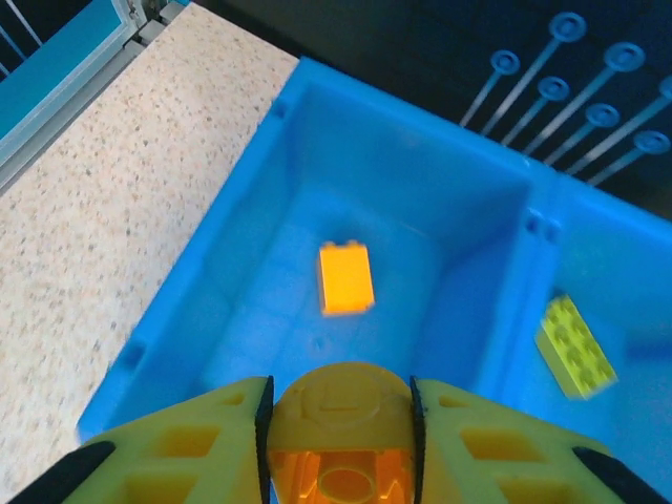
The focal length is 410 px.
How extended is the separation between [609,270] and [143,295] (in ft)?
1.006

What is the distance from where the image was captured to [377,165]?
0.855 ft

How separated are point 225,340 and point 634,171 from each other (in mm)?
315

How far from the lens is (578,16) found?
0.231m

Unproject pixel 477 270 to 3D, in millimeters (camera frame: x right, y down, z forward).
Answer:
(82, 11, 236)

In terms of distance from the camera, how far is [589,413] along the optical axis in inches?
11.40

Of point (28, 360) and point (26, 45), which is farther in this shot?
point (26, 45)

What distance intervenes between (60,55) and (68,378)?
0.282 m

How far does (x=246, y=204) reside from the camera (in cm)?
21.0

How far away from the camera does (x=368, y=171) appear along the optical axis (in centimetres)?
27.1

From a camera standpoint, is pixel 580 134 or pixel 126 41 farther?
pixel 126 41

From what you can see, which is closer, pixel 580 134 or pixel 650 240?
pixel 650 240

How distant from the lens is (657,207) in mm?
311

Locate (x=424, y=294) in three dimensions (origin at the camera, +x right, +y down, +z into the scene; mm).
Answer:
(66, 32, 302)

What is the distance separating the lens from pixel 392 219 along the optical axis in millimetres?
314

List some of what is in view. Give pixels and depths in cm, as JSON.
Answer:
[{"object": "divider", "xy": [516, 316], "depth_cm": 19.1}, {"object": "bin", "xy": [204, 278], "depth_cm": 19.5}, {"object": "rounded orange lego", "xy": [336, 466], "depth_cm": 7.7}]

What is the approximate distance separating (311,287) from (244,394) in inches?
8.40

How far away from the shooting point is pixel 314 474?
79mm
